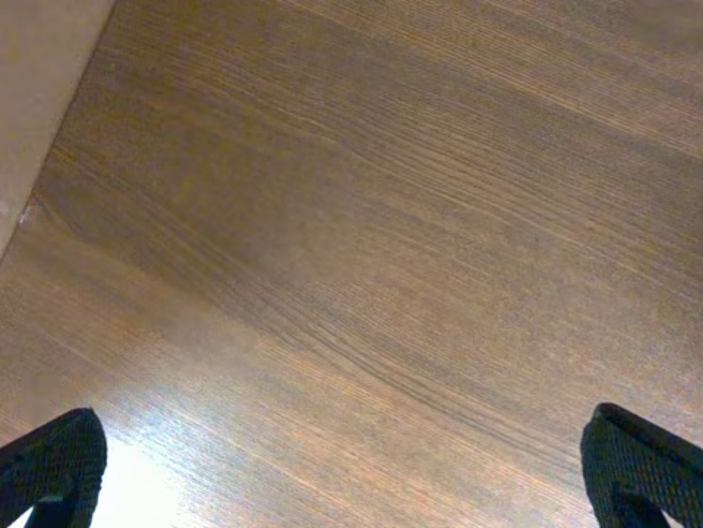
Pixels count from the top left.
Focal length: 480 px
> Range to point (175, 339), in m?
0.435 m.
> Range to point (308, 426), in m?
0.408 m.
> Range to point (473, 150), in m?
0.401 m.
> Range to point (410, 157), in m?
0.409 m.
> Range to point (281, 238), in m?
0.424 m.
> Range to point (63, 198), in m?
0.465 m.
